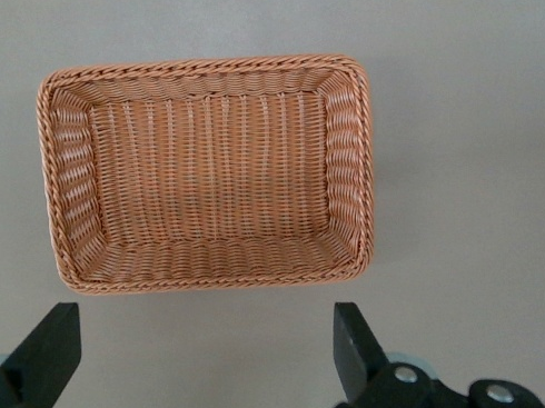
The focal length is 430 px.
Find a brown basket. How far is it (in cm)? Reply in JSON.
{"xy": [198, 172], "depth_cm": 50.9}
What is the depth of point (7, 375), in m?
0.11
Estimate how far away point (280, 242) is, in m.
0.51
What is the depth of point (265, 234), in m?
0.52
